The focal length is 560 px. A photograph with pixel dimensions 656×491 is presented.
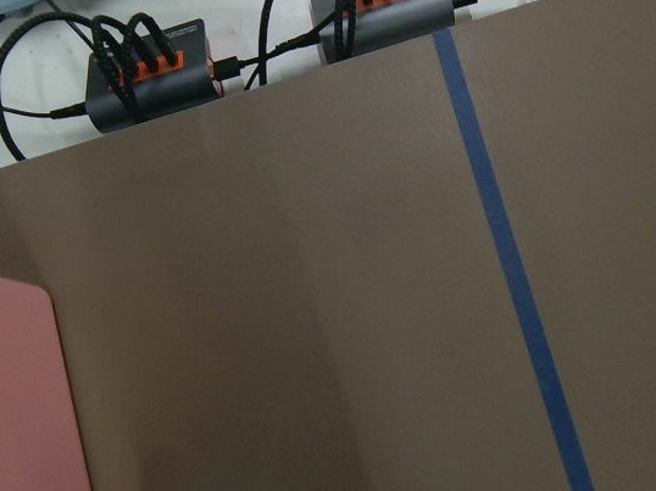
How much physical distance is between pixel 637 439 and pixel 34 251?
1.063ft

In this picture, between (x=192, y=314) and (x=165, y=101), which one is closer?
(x=192, y=314)

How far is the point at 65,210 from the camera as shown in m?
0.319

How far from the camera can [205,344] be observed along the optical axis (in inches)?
11.70

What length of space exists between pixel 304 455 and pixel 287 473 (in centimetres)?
1.2

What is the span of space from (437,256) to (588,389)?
0.310 ft

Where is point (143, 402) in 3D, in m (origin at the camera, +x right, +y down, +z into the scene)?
(-0.096, 0.081, 0.298)

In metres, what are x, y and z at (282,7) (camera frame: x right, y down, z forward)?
(-0.035, -0.183, 0.429)

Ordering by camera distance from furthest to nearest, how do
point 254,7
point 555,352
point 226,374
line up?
point 254,7
point 226,374
point 555,352

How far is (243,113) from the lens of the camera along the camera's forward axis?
0.311 m

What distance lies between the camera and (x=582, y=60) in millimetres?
289

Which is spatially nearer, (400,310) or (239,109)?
(400,310)

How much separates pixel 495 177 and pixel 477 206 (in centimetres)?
1.8

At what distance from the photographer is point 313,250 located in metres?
0.296

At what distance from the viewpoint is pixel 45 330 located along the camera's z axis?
298mm

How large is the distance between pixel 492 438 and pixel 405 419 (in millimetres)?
42

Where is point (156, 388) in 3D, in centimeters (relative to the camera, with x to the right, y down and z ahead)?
(-8.9, 7.4, 29.8)

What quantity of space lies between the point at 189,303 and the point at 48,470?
0.098 m

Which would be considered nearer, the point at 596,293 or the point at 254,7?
the point at 596,293

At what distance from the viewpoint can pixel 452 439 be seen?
0.896 ft

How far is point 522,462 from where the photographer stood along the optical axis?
26.7 cm

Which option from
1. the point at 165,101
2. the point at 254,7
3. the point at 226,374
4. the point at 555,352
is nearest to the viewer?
the point at 555,352

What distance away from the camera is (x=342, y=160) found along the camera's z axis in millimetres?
300
